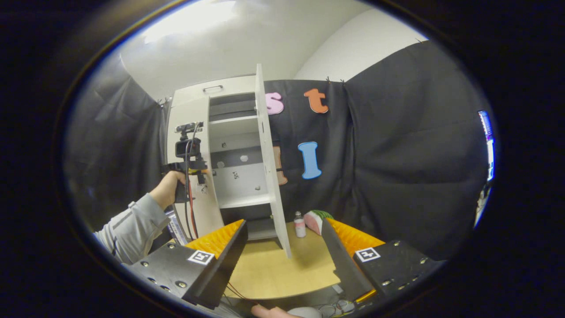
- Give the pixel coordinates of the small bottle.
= (299, 224)
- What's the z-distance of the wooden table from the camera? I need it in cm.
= 47.6
